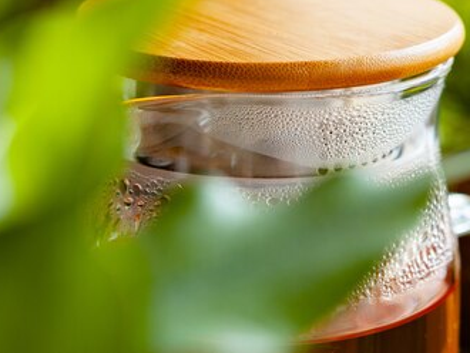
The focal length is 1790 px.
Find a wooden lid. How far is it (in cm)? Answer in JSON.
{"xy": [296, 32], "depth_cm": 44.7}
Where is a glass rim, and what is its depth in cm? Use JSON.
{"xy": [295, 96], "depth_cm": 42.9}
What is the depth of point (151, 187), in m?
0.437
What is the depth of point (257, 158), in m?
0.437
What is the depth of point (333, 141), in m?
0.438
